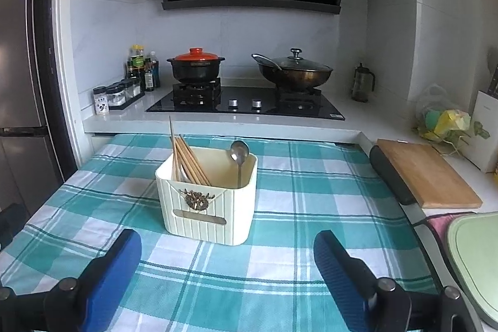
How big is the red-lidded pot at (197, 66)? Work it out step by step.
Physical size ≈ 20.3 cm
Edge pixels: (171, 65), (219, 65)
Size in pixels = 219 - 171 = 48 px
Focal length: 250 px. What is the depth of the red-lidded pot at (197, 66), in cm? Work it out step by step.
Distance = focal length · physical size / size in pixels = 250 · 20.3 / 48 = 105.7 cm
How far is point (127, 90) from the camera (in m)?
1.047
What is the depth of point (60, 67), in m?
0.719
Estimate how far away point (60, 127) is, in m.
0.836
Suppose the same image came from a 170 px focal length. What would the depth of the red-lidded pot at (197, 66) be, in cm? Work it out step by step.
Distance = focal length · physical size / size in pixels = 170 · 20.3 / 48 = 71.9 cm
